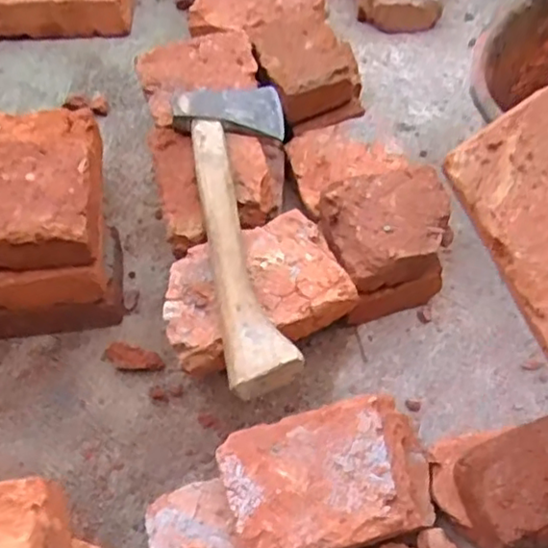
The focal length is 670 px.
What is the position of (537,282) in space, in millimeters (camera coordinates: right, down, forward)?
(149, 5, 374)

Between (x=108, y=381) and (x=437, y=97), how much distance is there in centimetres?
51.0

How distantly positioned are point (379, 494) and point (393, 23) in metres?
0.60

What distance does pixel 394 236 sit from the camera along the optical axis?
60.3 cm

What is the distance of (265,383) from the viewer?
490 mm

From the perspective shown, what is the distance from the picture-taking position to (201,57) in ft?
2.34

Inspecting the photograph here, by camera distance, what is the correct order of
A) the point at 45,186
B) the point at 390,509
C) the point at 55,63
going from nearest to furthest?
the point at 390,509 < the point at 45,186 < the point at 55,63

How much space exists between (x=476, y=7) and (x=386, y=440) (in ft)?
2.07

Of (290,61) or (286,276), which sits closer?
(286,276)

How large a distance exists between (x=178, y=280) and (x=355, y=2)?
48.5 centimetres

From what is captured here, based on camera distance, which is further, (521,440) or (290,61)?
(290,61)

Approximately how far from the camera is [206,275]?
58.2 cm

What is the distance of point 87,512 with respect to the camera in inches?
22.34

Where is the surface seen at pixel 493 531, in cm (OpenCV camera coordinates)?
(16.0, 18.7, 46.4)

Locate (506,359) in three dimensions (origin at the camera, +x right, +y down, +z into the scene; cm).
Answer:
(22.7, 8.4, 64.1)

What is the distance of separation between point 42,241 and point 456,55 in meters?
0.57

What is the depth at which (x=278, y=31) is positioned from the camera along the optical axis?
2.404 feet

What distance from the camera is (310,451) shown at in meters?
0.49

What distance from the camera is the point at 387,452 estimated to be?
50.0cm

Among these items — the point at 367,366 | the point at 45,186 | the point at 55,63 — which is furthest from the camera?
the point at 55,63

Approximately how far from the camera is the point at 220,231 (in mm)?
566

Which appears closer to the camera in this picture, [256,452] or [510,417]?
[256,452]

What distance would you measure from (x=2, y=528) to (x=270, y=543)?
182 millimetres
